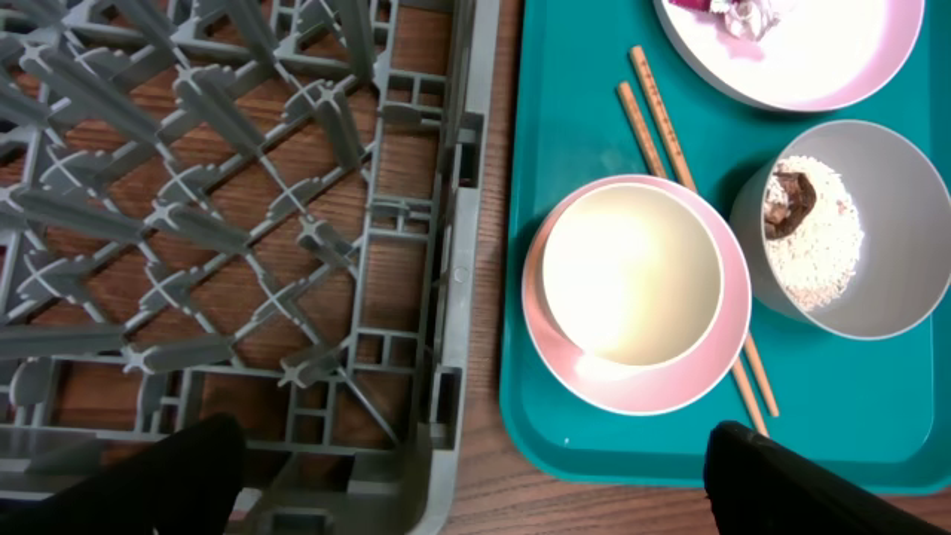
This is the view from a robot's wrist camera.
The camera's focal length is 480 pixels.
depth reading for the grey-green bowl at pixel (893, 180) (mm) ... 279
nearest to gripper (the pale pink bowl at pixel (661, 388) | the teal tray at pixel (864, 391)) ... pale pink bowl
the grey-green bowl at pixel (893, 180) horizontal side vs hand ... right
